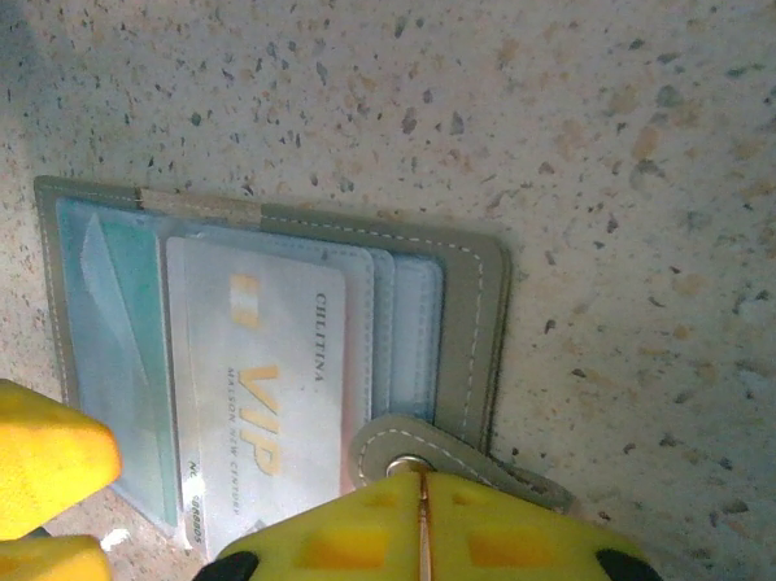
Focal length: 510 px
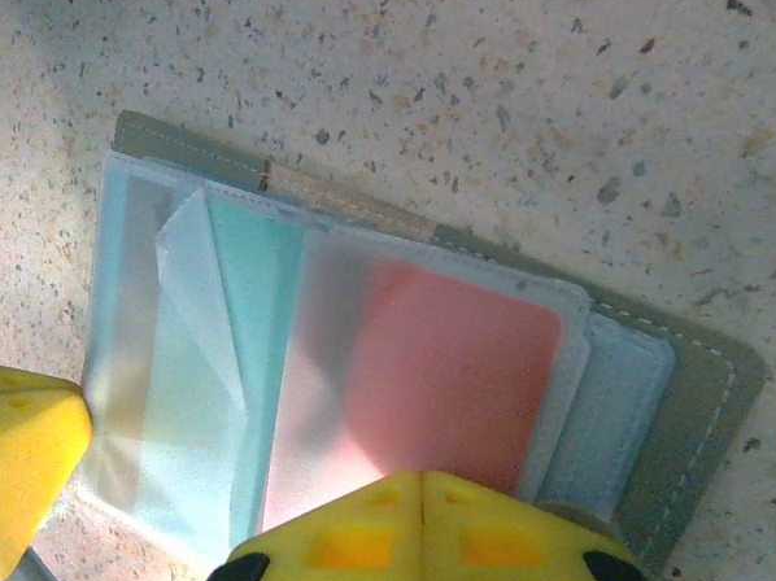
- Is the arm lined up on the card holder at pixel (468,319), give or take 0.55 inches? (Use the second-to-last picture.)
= no
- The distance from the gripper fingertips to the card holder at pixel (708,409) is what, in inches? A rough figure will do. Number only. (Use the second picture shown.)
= 2
